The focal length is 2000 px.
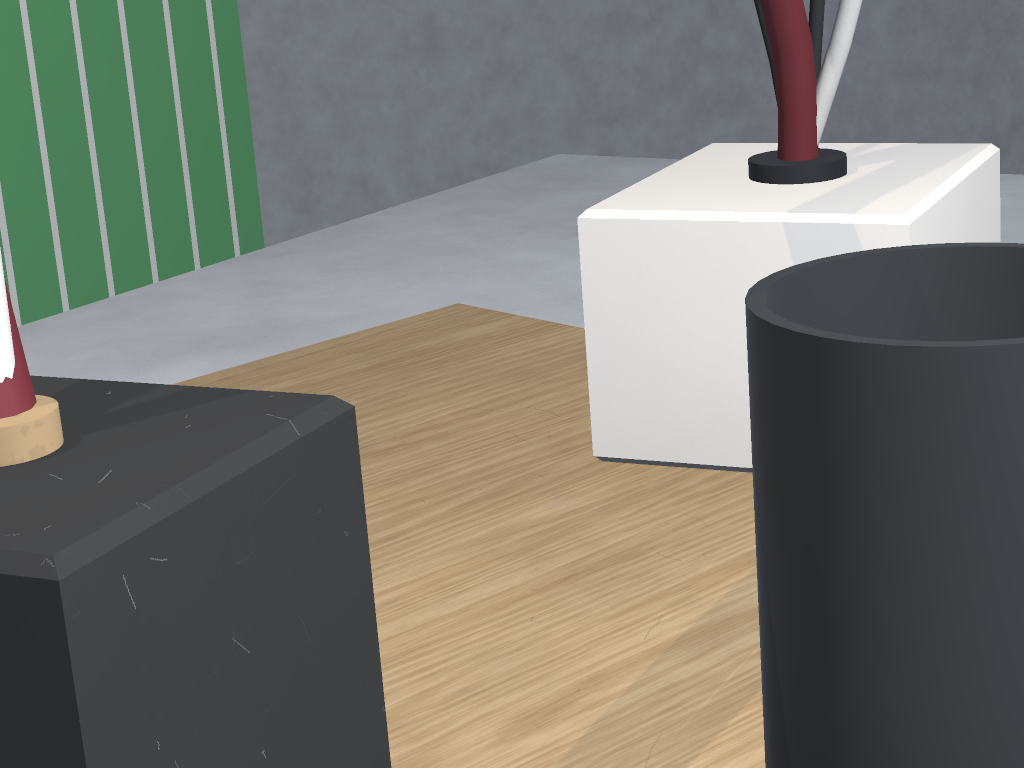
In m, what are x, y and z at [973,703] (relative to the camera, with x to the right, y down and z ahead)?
(0.071, 0.049, 0.309)

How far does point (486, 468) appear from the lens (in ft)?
1.798

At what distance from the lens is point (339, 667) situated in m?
0.271

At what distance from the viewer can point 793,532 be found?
1.049 ft

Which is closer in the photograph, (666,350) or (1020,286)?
(1020,286)

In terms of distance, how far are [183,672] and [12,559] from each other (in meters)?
0.028

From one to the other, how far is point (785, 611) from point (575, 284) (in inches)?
17.25

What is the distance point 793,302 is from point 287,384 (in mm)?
322

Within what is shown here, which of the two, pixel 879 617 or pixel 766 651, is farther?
pixel 766 651

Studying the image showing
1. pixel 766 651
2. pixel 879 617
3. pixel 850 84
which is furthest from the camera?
pixel 850 84

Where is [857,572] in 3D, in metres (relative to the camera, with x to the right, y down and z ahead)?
(0.054, 0.029, 0.311)

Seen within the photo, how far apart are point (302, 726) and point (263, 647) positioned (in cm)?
1.6

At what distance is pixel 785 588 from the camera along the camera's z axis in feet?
1.067

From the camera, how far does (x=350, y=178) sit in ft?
12.865

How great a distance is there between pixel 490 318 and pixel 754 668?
31.4 cm

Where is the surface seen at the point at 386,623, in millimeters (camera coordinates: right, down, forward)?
(-28, 54, 448)

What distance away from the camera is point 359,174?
3.929 metres

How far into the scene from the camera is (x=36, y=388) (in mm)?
284

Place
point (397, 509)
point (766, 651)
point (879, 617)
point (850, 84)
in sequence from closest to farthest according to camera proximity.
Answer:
point (879, 617) < point (766, 651) < point (397, 509) < point (850, 84)

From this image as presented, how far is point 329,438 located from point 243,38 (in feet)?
11.746

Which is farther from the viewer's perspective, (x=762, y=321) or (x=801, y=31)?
(x=801, y=31)

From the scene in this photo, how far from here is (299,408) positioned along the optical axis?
264 mm

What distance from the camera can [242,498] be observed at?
9.71 inches
